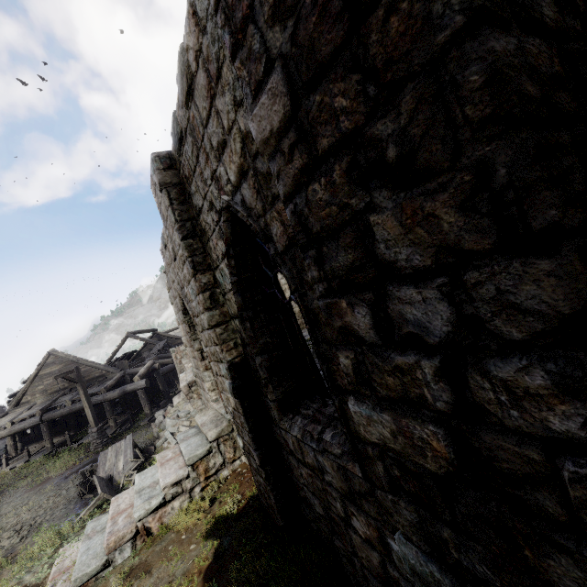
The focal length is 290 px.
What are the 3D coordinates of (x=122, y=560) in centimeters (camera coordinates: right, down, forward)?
(-411, 643, 706)

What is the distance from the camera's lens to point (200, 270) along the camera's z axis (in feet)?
17.4

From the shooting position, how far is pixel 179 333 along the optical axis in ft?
184

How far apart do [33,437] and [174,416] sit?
587 inches

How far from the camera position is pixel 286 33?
1.45 metres

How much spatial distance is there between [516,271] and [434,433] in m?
0.86

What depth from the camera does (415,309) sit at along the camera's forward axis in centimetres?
129

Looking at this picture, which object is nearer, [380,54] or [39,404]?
[380,54]

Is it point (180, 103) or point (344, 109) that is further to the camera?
point (180, 103)

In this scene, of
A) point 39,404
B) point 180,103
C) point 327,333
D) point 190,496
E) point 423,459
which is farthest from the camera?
point 39,404

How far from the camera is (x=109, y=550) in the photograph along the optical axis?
22.8 ft

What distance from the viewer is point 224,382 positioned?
19.2 feet

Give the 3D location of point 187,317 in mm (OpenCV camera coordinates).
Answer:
(-3739, 858, 10359)

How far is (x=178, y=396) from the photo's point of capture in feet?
58.9

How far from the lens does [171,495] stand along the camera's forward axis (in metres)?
7.73

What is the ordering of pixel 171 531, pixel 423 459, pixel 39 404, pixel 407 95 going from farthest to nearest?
pixel 39 404 → pixel 171 531 → pixel 423 459 → pixel 407 95

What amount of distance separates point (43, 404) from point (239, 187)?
2516 cm

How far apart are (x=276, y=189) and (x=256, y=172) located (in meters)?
0.39

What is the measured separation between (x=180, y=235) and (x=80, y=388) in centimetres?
1623

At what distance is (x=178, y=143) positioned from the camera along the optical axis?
4754 mm

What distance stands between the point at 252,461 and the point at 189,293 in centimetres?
363

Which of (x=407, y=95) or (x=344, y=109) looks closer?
(x=407, y=95)

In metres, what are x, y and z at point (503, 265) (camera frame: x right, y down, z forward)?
(0.68, -0.09, 0.95)
